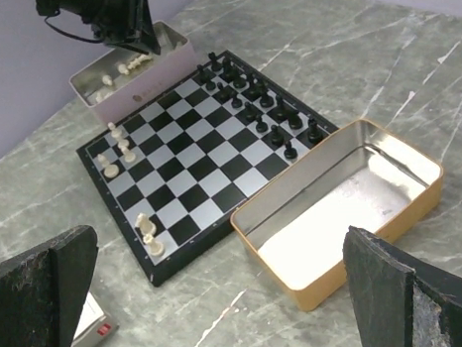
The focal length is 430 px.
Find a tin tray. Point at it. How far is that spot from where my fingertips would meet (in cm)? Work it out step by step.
Where the fingertips would meet: at (218, 237), depth: about 14.9 cm
Tin tray: at (365, 182), depth: about 47.9 cm
Forward = object depth - fingertip depth = 47.9 - 14.9 = 33.0 cm
Right of the fingertips: about 15.1 cm
Down from the fingertips: about -1.9 cm
Distance = sqrt(forward^2 + right^2 + down^2) = sqrt(33.0^2 + 15.1^2 + (-1.9)^2) = 36.3 cm
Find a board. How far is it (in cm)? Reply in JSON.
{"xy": [207, 161], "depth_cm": 54.9}
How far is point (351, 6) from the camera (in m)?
0.69
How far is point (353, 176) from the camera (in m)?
0.49
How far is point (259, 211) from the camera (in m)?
0.47
